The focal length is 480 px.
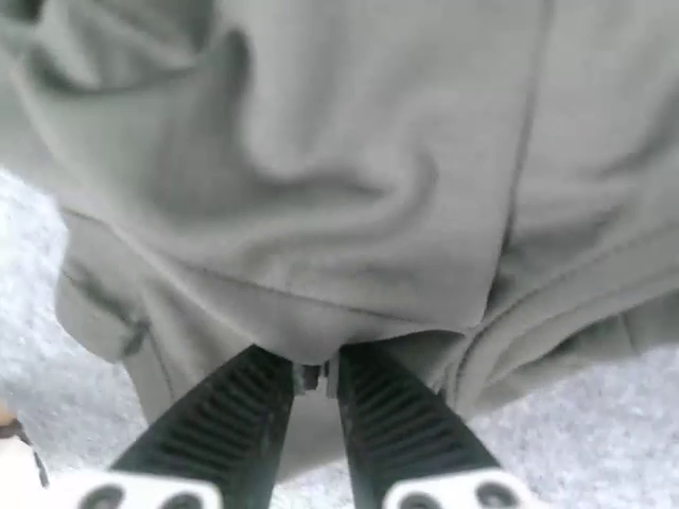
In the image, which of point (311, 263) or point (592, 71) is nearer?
point (592, 71)

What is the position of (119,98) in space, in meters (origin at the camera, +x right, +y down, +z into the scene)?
(-0.053, -0.036, 0.111)

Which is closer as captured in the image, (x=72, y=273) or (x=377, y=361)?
(x=377, y=361)

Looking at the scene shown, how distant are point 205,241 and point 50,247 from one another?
69mm

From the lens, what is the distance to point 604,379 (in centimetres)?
14.0

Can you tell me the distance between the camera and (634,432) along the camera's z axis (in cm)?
14.8

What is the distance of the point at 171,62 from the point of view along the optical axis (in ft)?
0.362

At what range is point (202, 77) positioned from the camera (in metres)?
0.109

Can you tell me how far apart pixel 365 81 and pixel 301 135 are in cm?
1.8

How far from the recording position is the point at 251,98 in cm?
10.7

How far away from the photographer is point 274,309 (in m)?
0.121

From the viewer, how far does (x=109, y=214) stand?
11.9 centimetres

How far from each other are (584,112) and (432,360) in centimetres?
6.8

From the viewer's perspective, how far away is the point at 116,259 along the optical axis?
0.446ft

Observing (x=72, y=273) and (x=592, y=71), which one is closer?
(x=592, y=71)

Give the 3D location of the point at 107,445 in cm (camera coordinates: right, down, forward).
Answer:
(-10.0, 7.9, 19.9)

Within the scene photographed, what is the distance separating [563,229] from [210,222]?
0.270 ft

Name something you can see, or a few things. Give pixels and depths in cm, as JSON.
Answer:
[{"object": "olive shirt", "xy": [350, 159], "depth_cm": 10.9}]
